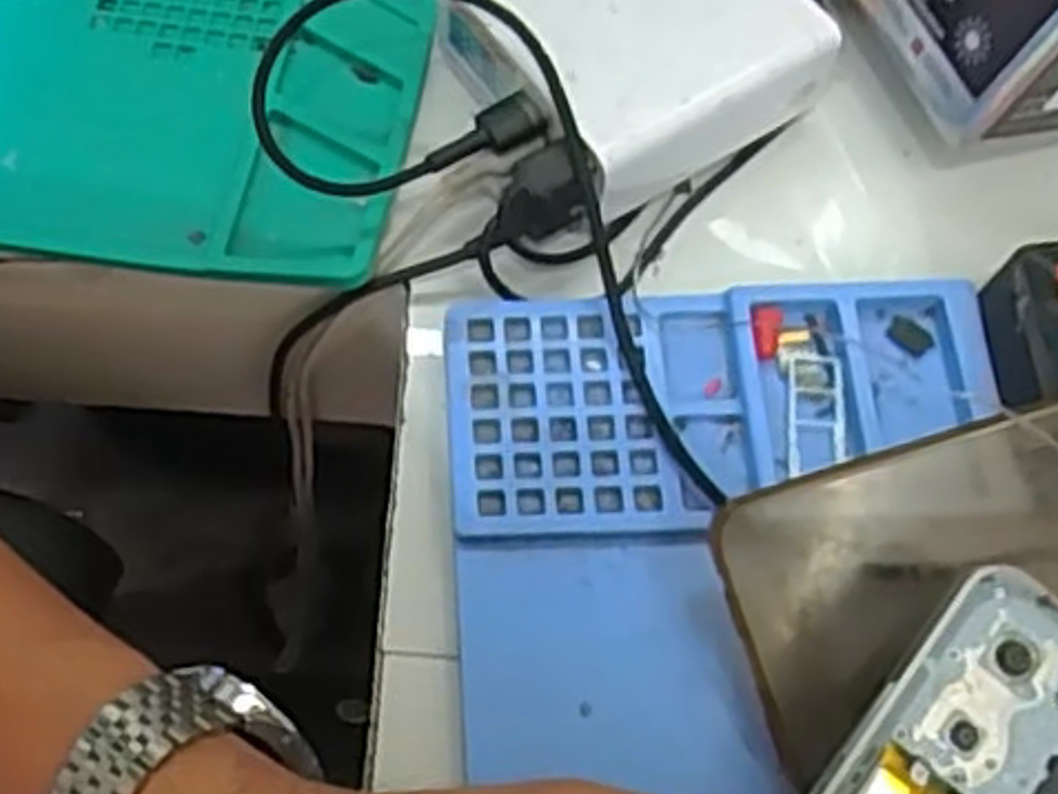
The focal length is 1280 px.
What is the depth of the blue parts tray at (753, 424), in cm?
35.6
